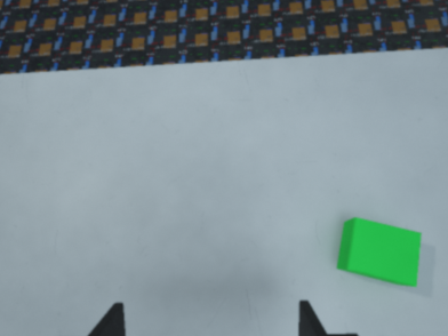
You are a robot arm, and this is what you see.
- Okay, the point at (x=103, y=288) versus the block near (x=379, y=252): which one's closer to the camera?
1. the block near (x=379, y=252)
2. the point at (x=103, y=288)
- 1. the block near (x=379, y=252)
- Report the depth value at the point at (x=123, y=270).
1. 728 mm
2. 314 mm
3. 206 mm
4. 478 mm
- 3. 206 mm
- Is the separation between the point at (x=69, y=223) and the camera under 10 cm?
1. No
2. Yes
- 1. No
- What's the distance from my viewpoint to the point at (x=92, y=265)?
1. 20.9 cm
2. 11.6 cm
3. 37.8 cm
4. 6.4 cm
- 1. 20.9 cm
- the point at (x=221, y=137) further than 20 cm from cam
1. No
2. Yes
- 2. Yes
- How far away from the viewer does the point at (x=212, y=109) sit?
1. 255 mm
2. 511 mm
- 1. 255 mm
